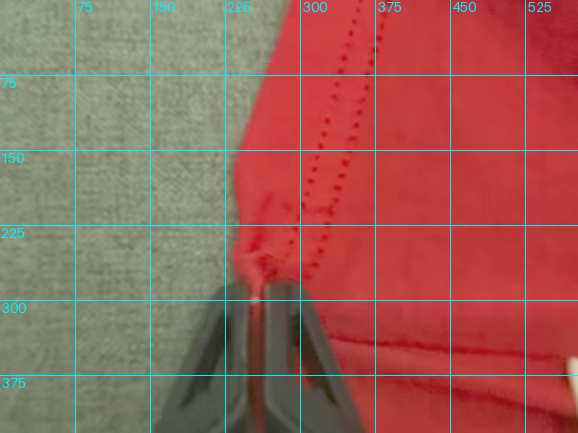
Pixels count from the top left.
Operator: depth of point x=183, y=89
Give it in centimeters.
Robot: 11.1 centimetres
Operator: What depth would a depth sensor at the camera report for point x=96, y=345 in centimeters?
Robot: 9.2 centimetres
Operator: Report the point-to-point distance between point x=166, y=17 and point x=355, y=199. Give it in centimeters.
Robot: 4.6 centimetres
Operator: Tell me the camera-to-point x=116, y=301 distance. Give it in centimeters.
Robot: 9.5 centimetres
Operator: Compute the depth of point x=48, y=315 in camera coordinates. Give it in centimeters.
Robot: 9.2 centimetres
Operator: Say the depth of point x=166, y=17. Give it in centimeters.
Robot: 11.7 centimetres
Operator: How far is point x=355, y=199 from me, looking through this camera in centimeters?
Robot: 10.8 centimetres
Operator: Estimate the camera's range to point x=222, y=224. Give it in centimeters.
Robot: 10.2 centimetres
